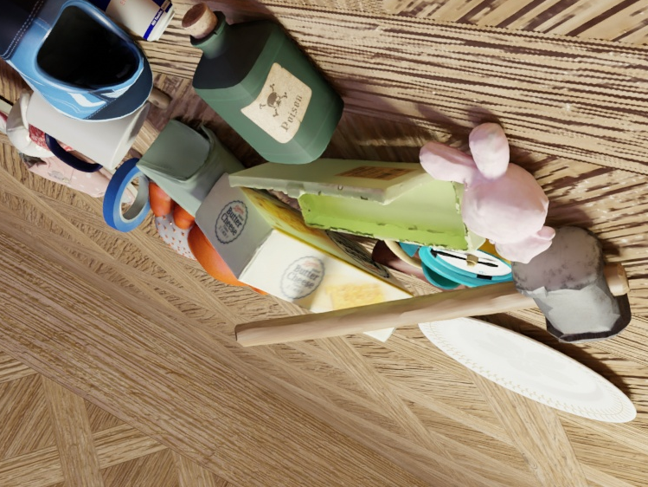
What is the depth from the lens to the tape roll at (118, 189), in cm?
98.9
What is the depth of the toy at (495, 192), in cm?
53.3
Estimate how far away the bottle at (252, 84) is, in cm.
54.7
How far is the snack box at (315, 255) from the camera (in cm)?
75.5
